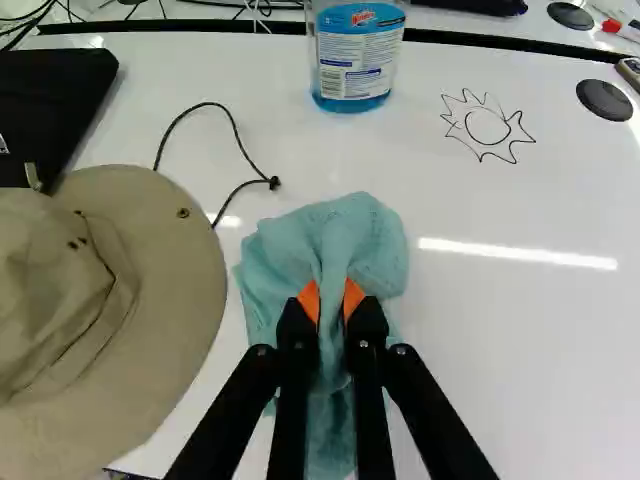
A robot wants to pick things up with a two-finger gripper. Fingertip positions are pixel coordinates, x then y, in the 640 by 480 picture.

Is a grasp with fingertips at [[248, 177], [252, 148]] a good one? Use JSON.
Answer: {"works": false, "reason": "slips"}

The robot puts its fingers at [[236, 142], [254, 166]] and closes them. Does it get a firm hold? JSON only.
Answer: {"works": false, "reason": "too_narrow"}

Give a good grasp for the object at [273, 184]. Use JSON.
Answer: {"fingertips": [[241, 167], [259, 157]]}

